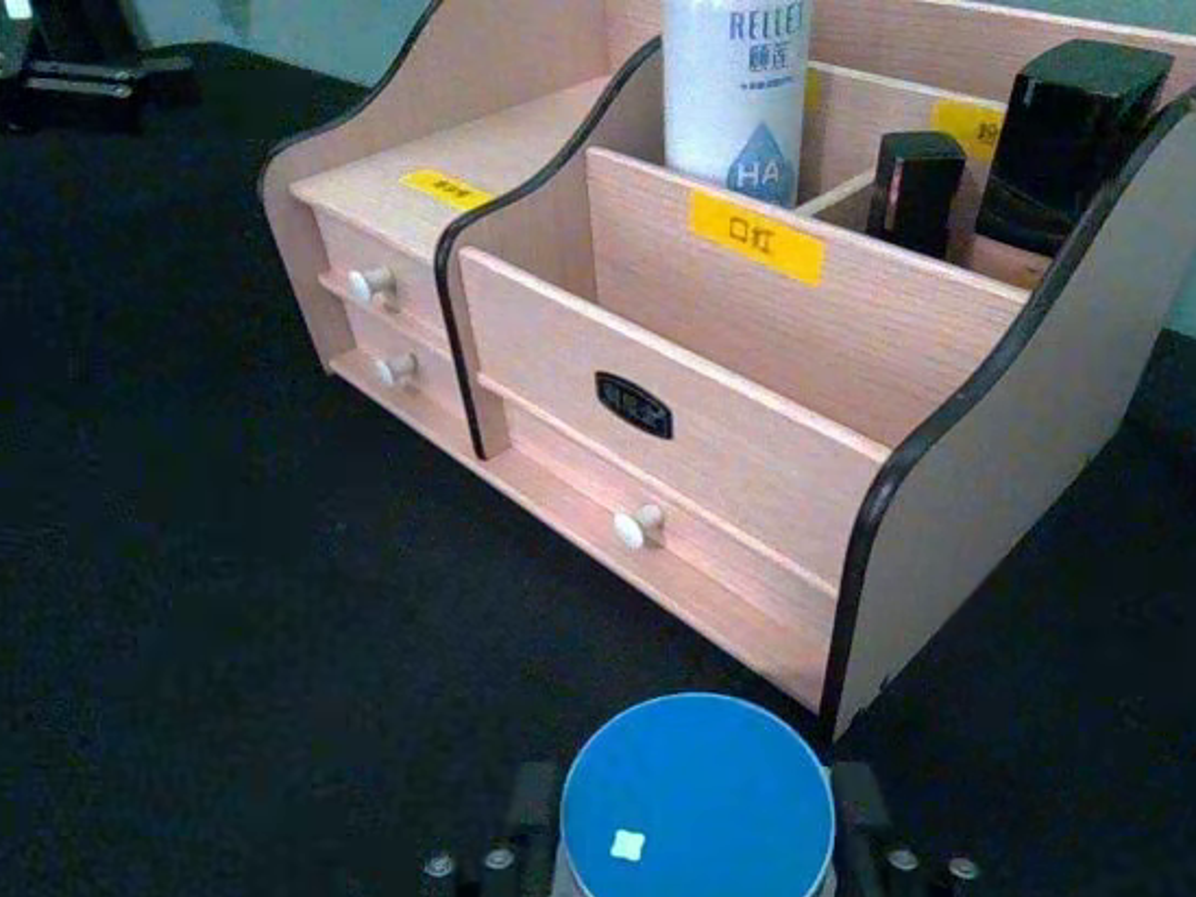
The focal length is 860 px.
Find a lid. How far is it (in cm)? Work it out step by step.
Pixel: (696, 795)
Edges: (563, 819), (833, 819)
Span in the image = 833 - 563 = 270 px
Real span: about 4.6 cm
Distance from the camera = focal length * real span / span in the image = 860 * 4.6 / 270 = 14.7 cm
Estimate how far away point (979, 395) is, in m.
0.189
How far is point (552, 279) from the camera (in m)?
0.304
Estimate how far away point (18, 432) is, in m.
0.360
